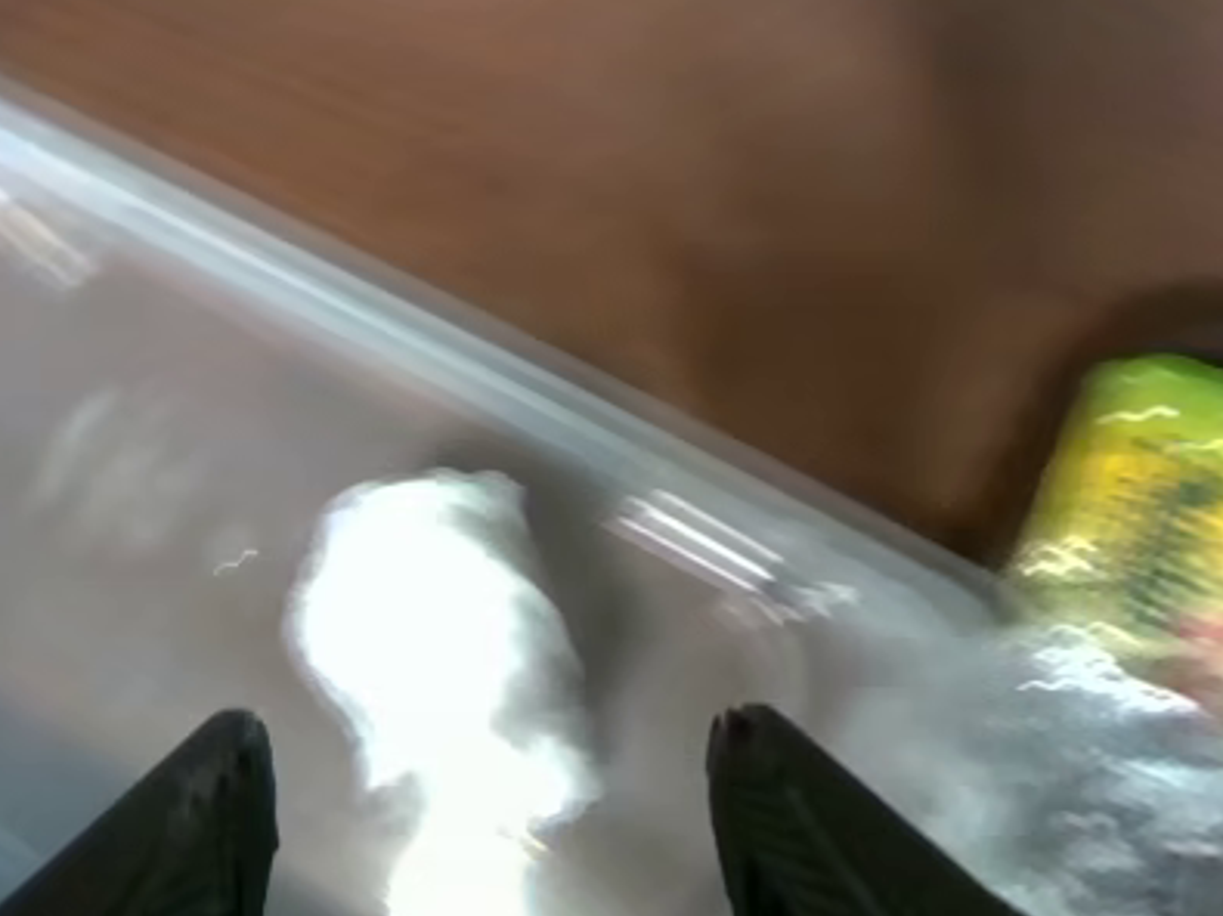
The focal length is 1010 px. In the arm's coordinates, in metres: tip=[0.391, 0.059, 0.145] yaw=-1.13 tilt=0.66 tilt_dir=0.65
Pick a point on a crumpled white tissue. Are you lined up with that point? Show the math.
Crumpled white tissue: pixel (444, 660)
Going straight down, the gripper lands at: (581, 665)
Gap right in the image ≈ -0.027 m
Gap up in the image ≈ 0.002 m
Image right, in the arm's axes = (cos(yaw), sin(yaw)) = (cos(-1.13), sin(-1.13)) = (0.427, -0.904)
Image up, in the arm's axes = (-sin(yaw), cos(yaw)) = (0.904, 0.427)
Move = gap right × image right + gap up × image up = -0.027 × (0.427, -0.904) + 0.002 × (0.904, 0.427) = (-0.010, 0.025) m
Goal = tip + move = (0.391, 0.059) + (-0.010, 0.025) = (0.381, 0.084) m
Length of the move = √((-0.010)² + 0.025²) = 0.027 m
Lined up (within 0.02 m)? 0.027 ≥ 0.02, so no
